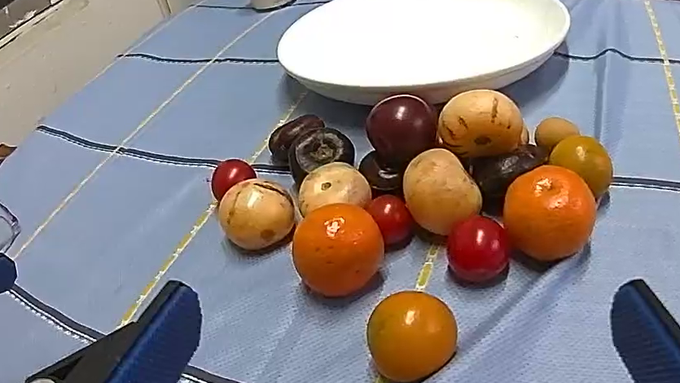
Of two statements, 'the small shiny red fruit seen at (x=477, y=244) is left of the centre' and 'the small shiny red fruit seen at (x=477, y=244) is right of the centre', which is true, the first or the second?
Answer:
the second
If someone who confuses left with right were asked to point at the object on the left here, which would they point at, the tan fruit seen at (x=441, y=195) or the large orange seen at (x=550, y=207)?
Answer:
the large orange
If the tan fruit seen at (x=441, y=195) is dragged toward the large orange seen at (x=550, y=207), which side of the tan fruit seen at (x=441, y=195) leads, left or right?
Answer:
right
